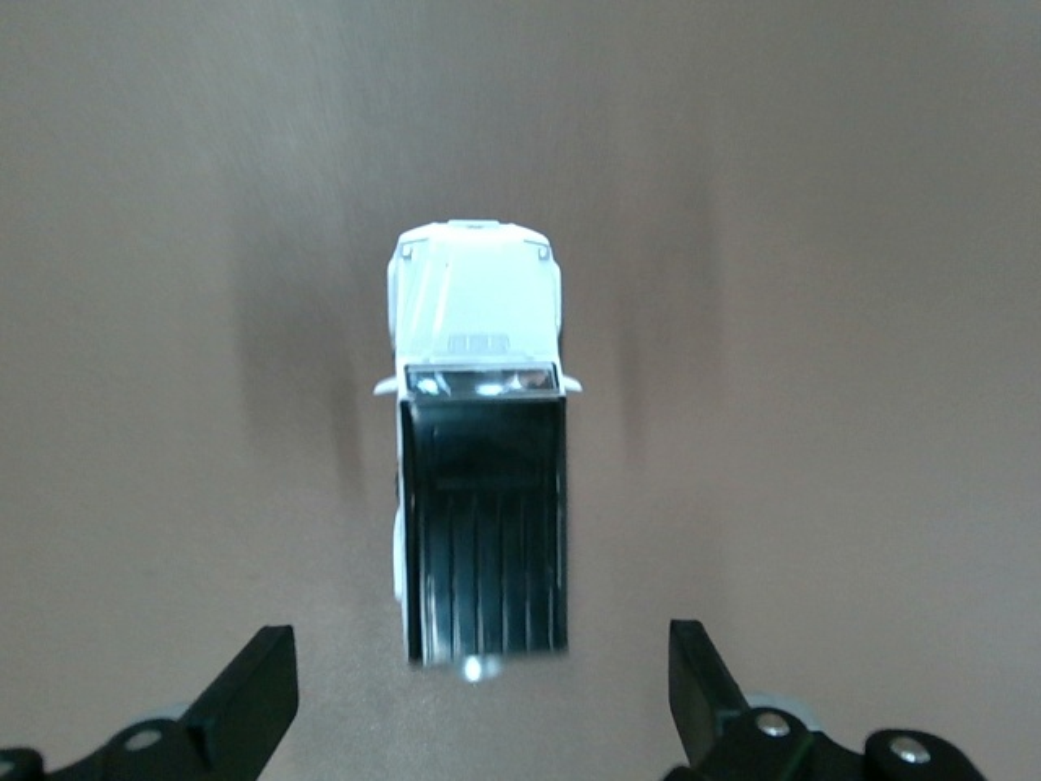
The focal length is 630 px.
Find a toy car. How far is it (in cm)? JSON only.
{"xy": [479, 381], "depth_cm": 15.1}
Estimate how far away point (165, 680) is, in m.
0.199
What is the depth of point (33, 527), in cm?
19.0
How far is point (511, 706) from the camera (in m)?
0.217
